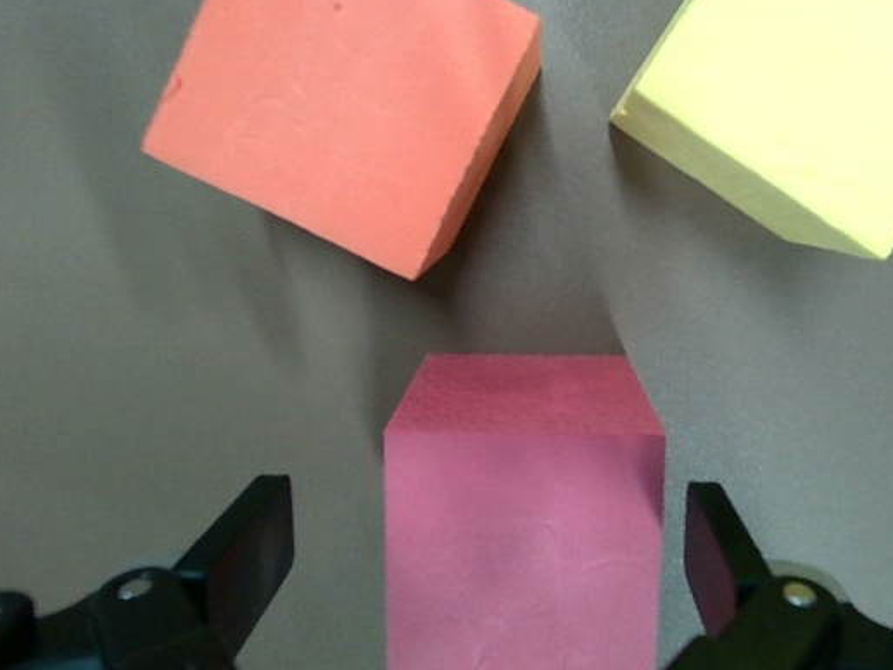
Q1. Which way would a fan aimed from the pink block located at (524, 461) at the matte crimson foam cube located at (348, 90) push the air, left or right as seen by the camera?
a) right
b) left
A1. b)

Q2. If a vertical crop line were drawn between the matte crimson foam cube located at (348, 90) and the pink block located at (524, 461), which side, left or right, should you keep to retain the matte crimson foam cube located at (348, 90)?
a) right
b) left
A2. b)

